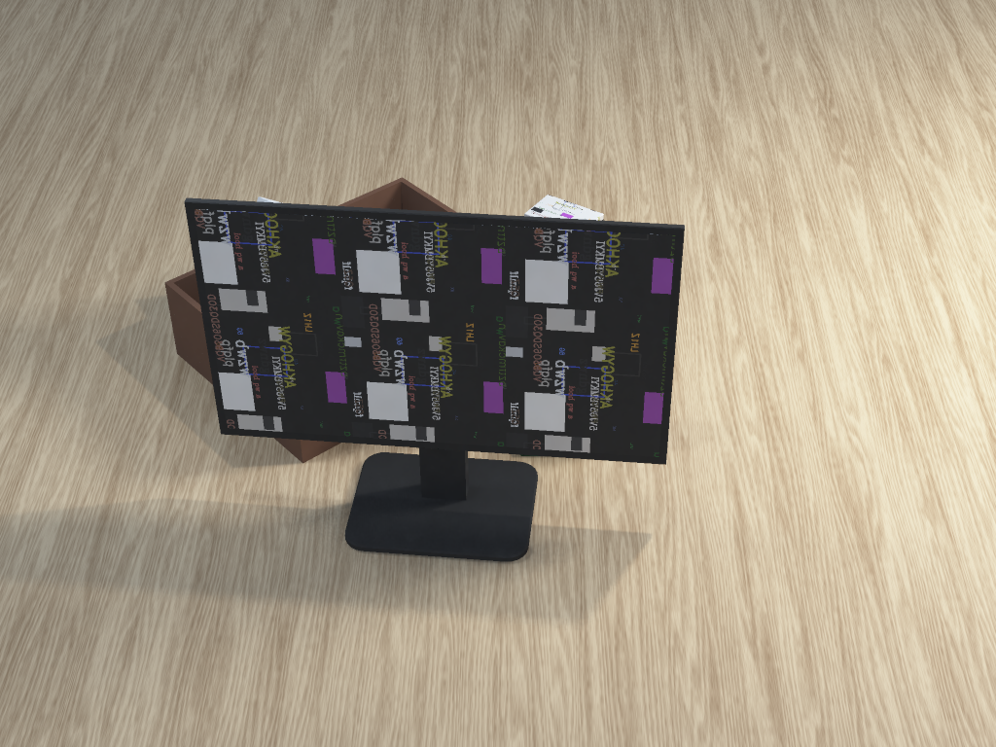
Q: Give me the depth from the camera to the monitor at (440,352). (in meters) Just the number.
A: 1.76
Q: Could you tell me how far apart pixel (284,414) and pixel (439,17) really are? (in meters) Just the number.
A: 1.33
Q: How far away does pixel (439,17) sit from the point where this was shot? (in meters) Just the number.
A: 2.96
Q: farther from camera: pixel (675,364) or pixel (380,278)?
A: pixel (675,364)
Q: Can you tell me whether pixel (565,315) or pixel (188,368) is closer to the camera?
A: pixel (565,315)
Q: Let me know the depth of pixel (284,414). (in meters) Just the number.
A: 1.84
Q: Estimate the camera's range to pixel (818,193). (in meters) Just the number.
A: 2.47
